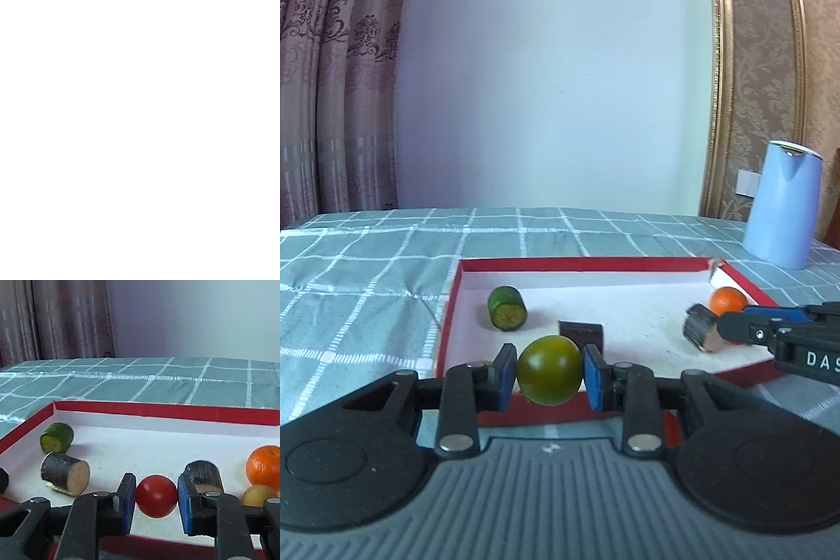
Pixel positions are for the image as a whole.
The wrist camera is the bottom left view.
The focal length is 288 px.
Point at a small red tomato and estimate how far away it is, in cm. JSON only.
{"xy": [156, 496], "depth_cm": 12.3}
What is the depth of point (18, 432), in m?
0.315
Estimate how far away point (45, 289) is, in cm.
102.1
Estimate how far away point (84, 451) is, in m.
0.316
